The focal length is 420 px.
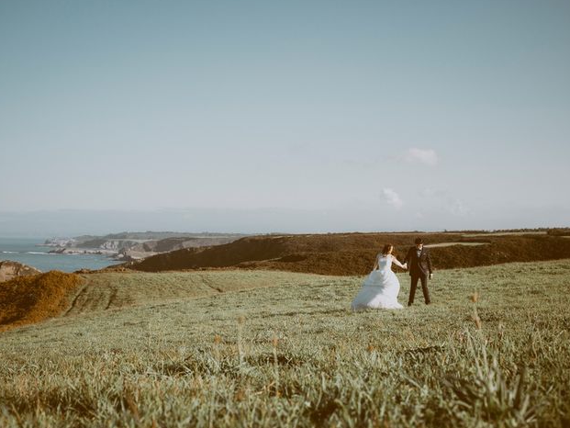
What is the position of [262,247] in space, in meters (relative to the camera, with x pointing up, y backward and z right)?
(-5.25, -65.62, -3.43)

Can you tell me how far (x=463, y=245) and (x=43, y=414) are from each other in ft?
143

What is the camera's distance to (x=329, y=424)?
2357 millimetres

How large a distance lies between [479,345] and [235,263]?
58661 millimetres

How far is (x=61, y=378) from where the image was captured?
4.40 m

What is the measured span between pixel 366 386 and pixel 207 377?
1644mm

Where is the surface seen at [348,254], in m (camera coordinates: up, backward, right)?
(-4.15, -42.63, 6.39)

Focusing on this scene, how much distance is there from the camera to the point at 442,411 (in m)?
2.58

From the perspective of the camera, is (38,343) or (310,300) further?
(310,300)

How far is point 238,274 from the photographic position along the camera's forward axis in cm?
3668

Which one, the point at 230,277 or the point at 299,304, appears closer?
the point at 299,304

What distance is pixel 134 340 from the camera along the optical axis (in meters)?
12.7

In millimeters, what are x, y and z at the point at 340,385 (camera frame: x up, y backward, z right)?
(-1224, -3011, 393)

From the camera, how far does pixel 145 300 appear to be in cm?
2934

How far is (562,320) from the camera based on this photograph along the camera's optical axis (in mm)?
8036

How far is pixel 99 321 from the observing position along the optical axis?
20.4 m

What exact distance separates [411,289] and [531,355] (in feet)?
41.8

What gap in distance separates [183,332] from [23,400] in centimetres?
1028

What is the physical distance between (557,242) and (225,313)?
36.9m

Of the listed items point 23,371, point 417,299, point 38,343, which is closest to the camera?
point 23,371

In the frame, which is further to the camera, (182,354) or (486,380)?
(182,354)

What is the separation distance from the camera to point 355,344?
6.51 meters

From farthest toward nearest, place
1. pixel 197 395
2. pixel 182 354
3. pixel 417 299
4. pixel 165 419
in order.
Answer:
pixel 417 299 → pixel 182 354 → pixel 197 395 → pixel 165 419
